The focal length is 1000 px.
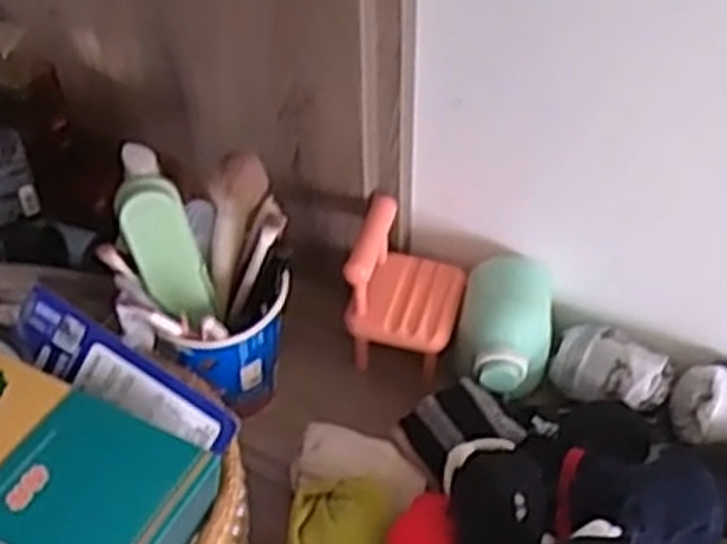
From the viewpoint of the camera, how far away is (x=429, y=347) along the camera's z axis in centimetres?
67.7

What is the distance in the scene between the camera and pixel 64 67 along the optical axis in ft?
2.354

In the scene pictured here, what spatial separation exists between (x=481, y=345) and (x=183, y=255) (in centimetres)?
20.1

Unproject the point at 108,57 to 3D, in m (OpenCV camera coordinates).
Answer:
(-0.172, -0.144, 0.709)

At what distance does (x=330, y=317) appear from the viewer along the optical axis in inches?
29.05

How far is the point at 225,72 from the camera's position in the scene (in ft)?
2.207

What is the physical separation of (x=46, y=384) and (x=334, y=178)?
0.754 feet

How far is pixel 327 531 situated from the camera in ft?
1.920

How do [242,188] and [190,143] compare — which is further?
[190,143]

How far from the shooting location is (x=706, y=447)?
24.71 inches

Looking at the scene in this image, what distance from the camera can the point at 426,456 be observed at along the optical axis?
0.637m

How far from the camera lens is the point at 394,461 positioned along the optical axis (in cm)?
64.3

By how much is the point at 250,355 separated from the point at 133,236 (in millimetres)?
103

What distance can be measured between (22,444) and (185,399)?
0.329 ft

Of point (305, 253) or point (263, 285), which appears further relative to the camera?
point (305, 253)

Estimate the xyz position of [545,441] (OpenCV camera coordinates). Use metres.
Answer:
(0.117, 0.109, 0.634)

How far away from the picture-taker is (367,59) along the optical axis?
2.003 ft

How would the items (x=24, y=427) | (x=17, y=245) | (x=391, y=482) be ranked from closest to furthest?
(x=24, y=427) → (x=391, y=482) → (x=17, y=245)

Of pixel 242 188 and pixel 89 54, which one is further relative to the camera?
pixel 89 54

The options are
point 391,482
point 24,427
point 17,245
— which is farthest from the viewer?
point 17,245

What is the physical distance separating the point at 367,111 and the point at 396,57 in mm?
39

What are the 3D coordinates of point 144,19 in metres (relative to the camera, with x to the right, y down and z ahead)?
(-0.140, -0.162, 0.676)

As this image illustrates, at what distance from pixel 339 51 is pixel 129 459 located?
0.869 ft
